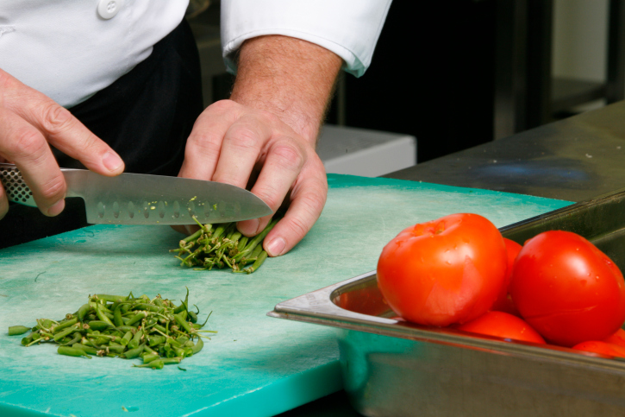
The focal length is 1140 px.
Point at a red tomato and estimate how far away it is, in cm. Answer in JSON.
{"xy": [443, 269], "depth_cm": 71.4}
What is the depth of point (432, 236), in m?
0.731
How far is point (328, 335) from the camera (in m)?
0.848
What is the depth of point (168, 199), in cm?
103.0
